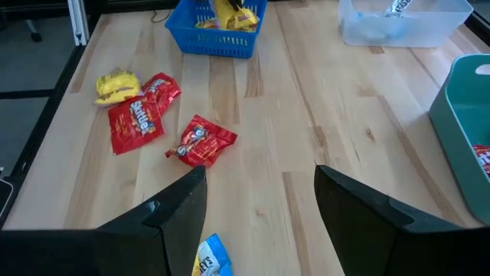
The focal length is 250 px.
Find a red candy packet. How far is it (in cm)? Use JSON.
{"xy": [207, 138], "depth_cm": 31.9}
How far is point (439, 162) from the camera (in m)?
0.31
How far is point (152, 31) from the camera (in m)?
0.49
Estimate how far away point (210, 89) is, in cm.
39.1
